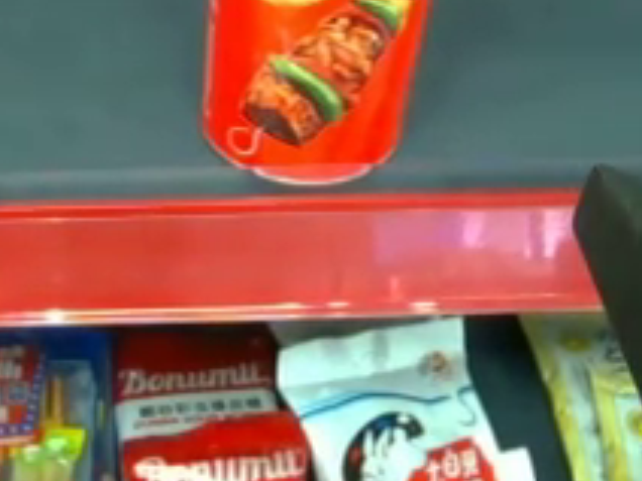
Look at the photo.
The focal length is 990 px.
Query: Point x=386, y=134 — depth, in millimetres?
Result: 315mm.
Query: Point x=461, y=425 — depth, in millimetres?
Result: 697mm.
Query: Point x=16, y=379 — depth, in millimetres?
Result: 670mm.
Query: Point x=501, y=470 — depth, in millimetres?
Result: 686mm.
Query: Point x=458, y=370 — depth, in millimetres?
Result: 729mm.
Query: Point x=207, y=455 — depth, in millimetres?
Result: 655mm.
